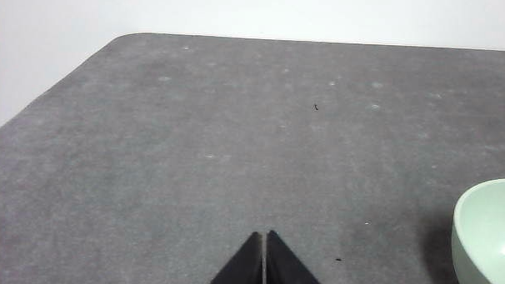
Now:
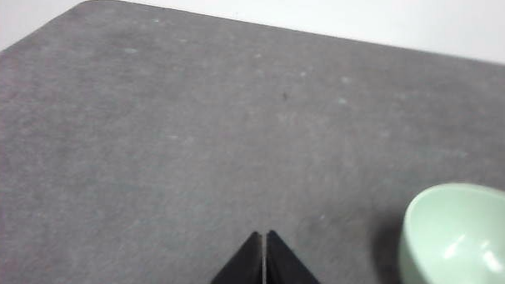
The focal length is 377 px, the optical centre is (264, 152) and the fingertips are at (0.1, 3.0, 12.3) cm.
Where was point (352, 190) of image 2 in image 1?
[395, 194]
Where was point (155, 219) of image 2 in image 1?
[200, 236]
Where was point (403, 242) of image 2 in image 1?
[455, 242]
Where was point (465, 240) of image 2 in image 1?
out of view
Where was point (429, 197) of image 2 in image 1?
[477, 194]
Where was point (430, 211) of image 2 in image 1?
[480, 208]
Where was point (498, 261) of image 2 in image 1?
out of view
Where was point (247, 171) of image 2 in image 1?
[285, 183]
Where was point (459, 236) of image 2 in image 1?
out of view
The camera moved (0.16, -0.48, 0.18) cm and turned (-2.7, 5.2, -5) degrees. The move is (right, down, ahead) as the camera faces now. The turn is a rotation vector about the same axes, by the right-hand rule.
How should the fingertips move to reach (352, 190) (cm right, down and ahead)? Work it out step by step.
Match in image 1: (395, 194)
Lens distortion: small
With the camera's turn undone = (395, 194) rotated by (2.7, -5.2, 5) degrees = (354, 185)
Disparity in y = 185 − 190 = -5 px, too small to triangulate
Depth ≈ 34.4 cm
Right of the camera = (x − centre x) × depth ÷ focal length = (352 − 264) × 34.4 ÷ 377 = 8.0 cm
Down from the camera = (y − centre y) × depth ÷ focal length = (190 − 152) × 34.4 ÷ 377 = 3.5 cm
Offset = (right, down, depth) − fingertips = (8.0, 3.5, 34.4) − (0.1, 3.0, 12.3) = (7.9, 0.5, 22.1) cm
Would closing now pinch that exact spot? no
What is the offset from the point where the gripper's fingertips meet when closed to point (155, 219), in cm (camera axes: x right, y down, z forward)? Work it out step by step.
Match in image 1: (200, 236)
Lens distortion: small
With the camera's turn undone = (200, 236) rotated by (2.7, -5.2, 5) degrees = (158, 212)
Disparity in y = 212 − 219 = -7 px, too small to triangulate
Depth ≈ 27.8 cm
Right of the camera = (x − centre x) × depth ÷ focal length = (155 − 264) × 27.8 ÷ 377 = -8.0 cm
Down from the camera = (y − centre y) × depth ÷ focal length = (219 − 152) × 27.8 ÷ 377 = 4.9 cm
Offset = (right, down, depth) − fingertips = (-8.0, 4.9, 27.8) − (0.1, 3.0, 12.3) = (-8.1, 1.9, 15.5) cm
Would closing now pinch that exact spot? no
